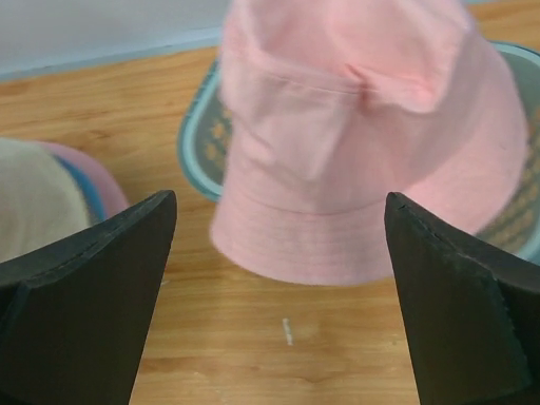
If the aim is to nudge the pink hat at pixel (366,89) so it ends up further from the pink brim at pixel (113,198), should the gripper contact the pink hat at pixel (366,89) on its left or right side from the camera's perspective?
left
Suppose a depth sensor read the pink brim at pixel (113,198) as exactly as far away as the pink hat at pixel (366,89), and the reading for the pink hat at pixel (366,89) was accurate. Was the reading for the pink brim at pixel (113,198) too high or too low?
too low
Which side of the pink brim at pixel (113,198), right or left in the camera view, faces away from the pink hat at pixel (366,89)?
left
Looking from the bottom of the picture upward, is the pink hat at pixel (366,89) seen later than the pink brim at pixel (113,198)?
yes
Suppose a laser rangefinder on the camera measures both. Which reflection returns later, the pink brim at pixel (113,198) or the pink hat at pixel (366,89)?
the pink brim
